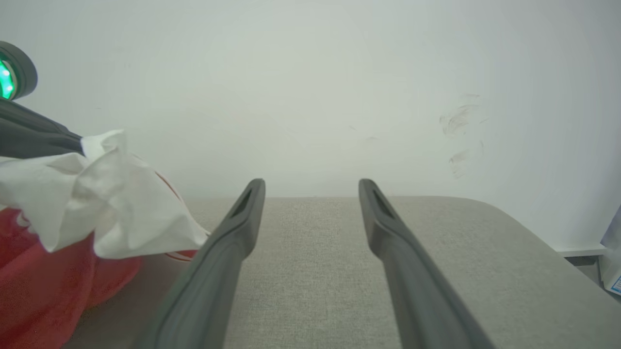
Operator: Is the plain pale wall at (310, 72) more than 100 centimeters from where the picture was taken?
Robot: no
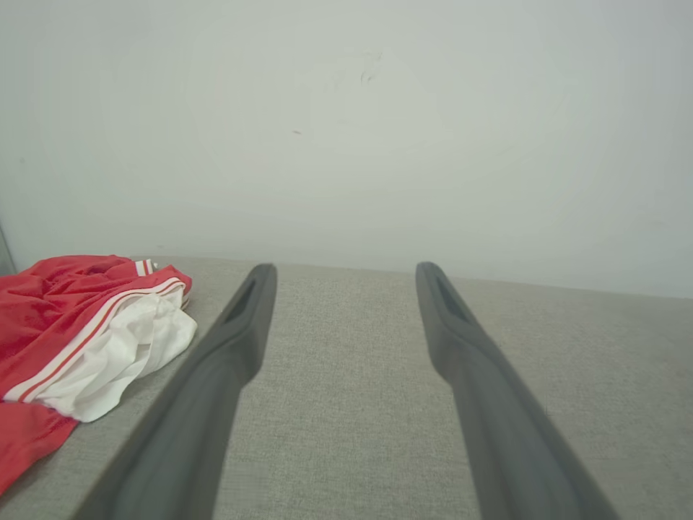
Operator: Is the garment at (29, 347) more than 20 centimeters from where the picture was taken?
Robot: yes
